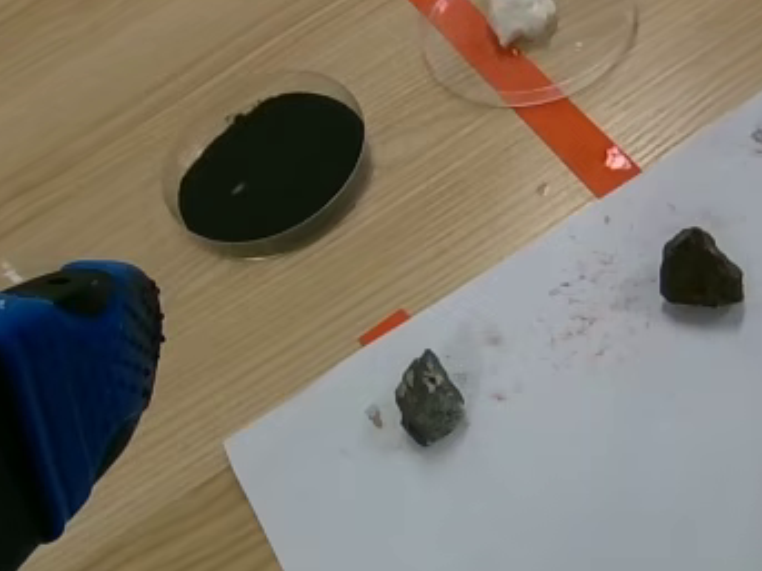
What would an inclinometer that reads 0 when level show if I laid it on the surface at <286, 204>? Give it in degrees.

approx. 3 deg

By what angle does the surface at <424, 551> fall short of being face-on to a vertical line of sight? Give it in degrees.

approx. 0 deg

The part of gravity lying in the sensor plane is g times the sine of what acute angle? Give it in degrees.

approx. 35 deg

